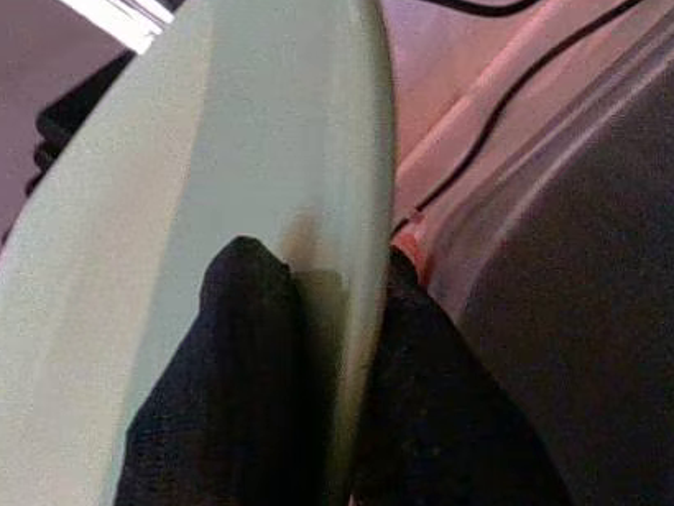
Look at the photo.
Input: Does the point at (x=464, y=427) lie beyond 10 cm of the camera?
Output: nope
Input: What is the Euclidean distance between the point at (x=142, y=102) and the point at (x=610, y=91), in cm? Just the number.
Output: 25.0
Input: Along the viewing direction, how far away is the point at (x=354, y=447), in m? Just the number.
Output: 0.071
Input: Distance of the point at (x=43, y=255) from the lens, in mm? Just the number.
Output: 235
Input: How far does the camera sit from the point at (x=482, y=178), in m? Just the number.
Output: 0.431
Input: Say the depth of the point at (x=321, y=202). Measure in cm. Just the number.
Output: 9.7
